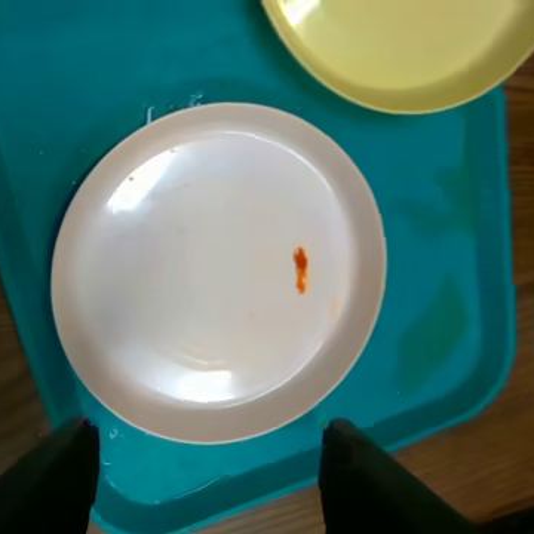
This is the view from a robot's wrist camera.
Given the gripper's current pointing direction, how far ahead of the fingertips is the white plate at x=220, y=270 in mm? A rough figure will do. Leave out the unit.
=> 172
What left-right shift would put the TCP in line with the white plate in mm? A rough figure will do.
=> 7 to the right
